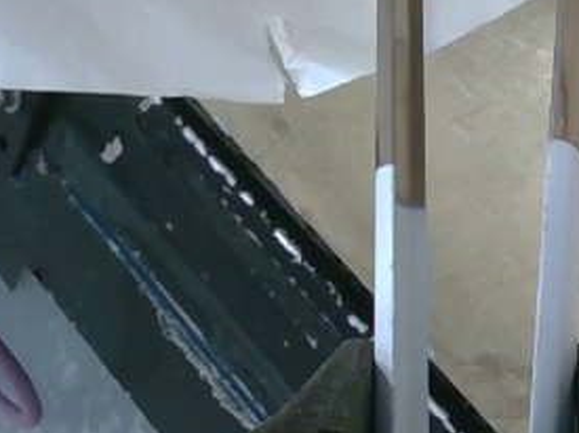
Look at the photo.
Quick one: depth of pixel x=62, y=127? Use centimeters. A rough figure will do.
The camera is separated from pixel x=62, y=127 by 37 cm.
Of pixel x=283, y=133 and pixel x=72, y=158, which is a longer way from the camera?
In this photo, of pixel x=283, y=133 and pixel x=72, y=158, the more distant one is pixel x=72, y=158.
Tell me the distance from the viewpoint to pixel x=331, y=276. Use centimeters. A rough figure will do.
The distance between the lens and pixel x=331, y=276 is 29 cm.
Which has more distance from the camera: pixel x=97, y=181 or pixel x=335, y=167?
Comparing pixel x=335, y=167 with pixel x=97, y=181, the object at greater depth is pixel x=97, y=181.
